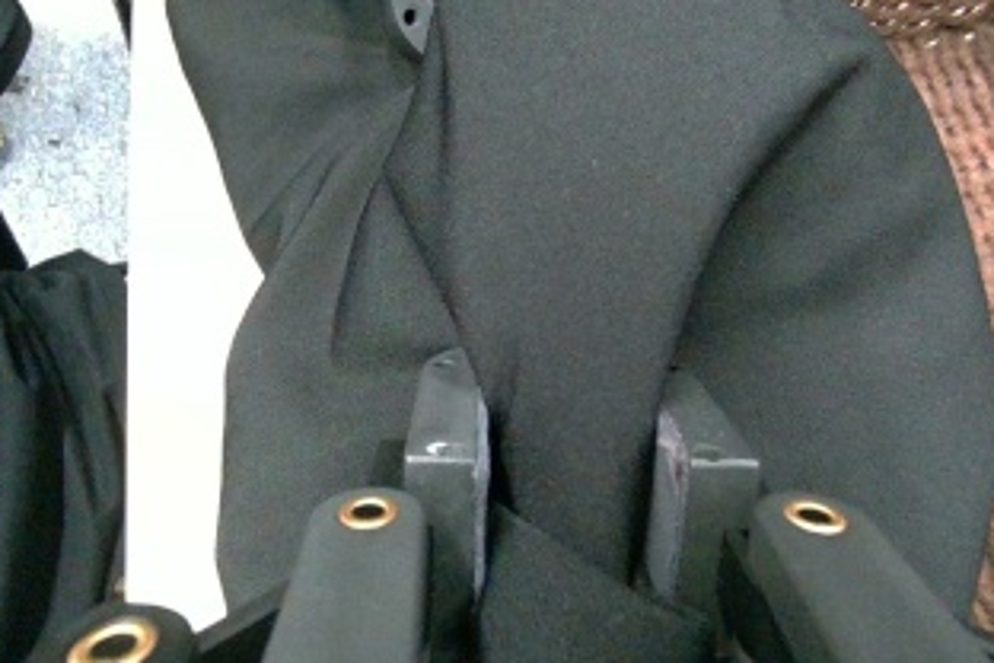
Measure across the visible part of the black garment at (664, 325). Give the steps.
Actual span ≈ 13.4 cm
Endpoints: (231, 365), (983, 297)
Span in the image = sqrt((983 - 231)^2 + (365 - 297)^2) = 755 px
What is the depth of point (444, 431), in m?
0.079
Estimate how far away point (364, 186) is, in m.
0.141
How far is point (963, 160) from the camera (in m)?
0.355
